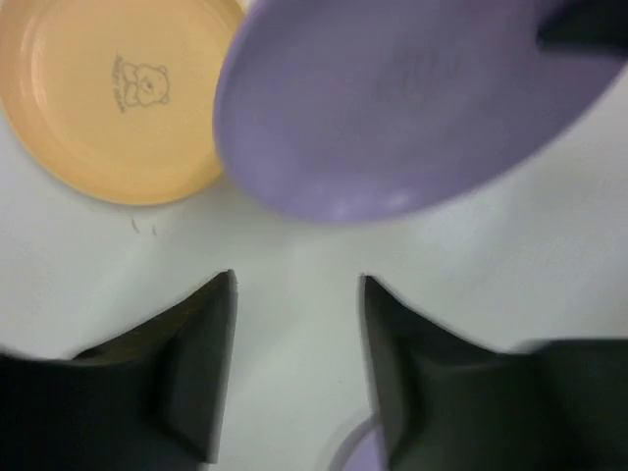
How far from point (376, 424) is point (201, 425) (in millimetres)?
331

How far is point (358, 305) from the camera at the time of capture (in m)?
0.36

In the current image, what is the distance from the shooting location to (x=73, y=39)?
0.30 m

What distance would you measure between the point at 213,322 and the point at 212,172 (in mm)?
228

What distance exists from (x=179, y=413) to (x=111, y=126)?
0.30 m

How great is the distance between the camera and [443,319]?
14.93 inches

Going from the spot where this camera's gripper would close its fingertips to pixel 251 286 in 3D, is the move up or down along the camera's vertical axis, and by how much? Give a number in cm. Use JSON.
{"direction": "down", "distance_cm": 2.7}

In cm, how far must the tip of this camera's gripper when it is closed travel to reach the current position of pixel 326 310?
22.0

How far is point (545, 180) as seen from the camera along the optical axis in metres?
0.37

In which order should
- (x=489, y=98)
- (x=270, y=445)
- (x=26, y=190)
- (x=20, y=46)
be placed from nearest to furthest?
(x=489, y=98) < (x=20, y=46) < (x=26, y=190) < (x=270, y=445)

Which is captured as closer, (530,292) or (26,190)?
(26,190)

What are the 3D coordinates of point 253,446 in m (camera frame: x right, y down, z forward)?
(-0.063, 0.207, 0.375)

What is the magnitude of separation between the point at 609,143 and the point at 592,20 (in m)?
0.27

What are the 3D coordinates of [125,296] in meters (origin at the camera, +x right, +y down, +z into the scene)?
(-0.171, 0.054, 0.339)

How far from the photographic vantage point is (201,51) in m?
0.31

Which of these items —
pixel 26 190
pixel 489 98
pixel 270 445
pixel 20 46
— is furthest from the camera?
pixel 270 445

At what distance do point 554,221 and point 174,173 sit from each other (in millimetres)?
362

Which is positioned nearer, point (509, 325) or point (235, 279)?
point (235, 279)

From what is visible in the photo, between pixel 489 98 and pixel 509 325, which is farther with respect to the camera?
pixel 509 325

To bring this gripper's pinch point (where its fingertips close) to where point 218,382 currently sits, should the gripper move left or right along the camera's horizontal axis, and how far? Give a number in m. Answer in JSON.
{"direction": "left", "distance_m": 0.024}

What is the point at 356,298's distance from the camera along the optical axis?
1.194 ft

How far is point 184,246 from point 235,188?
0.224 feet

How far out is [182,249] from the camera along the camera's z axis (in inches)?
13.31

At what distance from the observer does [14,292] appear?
32.8cm

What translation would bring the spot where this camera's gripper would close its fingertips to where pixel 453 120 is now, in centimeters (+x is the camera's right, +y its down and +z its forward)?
(8.9, -8.8, 8.2)

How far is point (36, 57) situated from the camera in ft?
0.97

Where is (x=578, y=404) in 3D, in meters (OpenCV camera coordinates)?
(0.023, 0.015, 0.033)
